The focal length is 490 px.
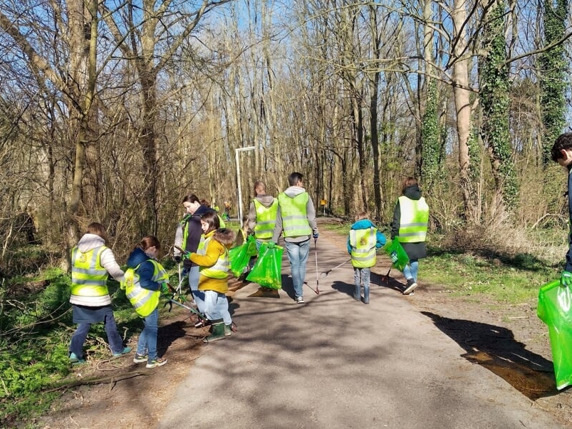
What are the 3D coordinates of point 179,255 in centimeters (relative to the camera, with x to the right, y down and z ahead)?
(-165, 64, 774)

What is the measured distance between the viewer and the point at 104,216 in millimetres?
11420

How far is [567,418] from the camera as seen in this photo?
3.72 meters

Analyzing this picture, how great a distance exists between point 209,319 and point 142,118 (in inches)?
279

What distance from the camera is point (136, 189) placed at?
39.7 ft

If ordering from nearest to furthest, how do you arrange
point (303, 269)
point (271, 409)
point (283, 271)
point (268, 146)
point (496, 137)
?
point (271, 409) < point (303, 269) < point (283, 271) < point (496, 137) < point (268, 146)

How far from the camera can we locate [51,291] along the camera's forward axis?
9589 millimetres

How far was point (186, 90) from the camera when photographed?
1301 cm

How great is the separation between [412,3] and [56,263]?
37.4 feet

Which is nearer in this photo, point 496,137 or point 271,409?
point 271,409

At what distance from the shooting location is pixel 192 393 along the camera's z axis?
4697mm

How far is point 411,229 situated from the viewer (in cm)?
830

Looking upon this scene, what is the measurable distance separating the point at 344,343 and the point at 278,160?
3063 centimetres

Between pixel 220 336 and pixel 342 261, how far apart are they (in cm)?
641

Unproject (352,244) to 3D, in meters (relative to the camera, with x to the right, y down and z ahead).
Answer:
(1.06, 0.47, 7.77)

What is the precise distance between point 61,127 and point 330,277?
6548mm

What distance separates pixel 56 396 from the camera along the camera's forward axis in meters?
4.79

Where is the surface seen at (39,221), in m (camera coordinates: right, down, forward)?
(-5.78, 0.18, 11.87)

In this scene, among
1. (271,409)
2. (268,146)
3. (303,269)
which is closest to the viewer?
(271,409)

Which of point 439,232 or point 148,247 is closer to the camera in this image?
point 148,247

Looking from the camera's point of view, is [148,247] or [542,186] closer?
[148,247]

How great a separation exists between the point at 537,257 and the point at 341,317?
5925 mm

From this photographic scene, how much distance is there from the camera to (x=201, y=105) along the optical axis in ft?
43.2
